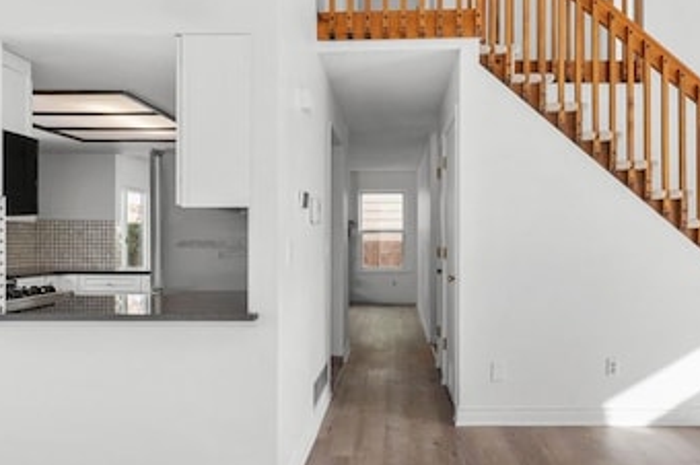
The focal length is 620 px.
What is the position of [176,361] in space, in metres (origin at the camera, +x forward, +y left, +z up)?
(2.78, 0.76, -0.57)

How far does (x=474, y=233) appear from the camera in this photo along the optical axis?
13.2 feet

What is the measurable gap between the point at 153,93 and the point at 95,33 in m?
1.02

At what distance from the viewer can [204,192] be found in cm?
278

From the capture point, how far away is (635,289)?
12.9 feet

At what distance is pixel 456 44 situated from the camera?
3994 millimetres

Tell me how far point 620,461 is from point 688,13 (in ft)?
12.3

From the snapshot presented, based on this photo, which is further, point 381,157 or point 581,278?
point 381,157

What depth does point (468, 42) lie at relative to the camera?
3.99m

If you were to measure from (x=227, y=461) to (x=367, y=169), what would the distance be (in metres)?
8.32

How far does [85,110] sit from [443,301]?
3.20 meters

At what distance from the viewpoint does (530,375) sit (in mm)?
3994

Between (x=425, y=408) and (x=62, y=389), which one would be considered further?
(x=425, y=408)

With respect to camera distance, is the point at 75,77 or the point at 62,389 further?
the point at 75,77

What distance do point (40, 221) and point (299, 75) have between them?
3586 millimetres

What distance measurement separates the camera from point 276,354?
276 cm

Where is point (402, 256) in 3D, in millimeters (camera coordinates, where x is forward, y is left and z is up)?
(11152, -978, -428)

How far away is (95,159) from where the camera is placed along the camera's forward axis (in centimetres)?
572

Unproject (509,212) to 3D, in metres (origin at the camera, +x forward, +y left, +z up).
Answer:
(4.00, -1.06, 0.13)

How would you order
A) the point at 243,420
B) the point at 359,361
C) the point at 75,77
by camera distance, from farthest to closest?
the point at 359,361 > the point at 75,77 > the point at 243,420

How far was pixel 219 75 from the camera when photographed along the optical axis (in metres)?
2.77

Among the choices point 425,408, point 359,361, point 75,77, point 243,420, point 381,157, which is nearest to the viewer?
point 243,420

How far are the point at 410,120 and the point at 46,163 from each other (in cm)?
347
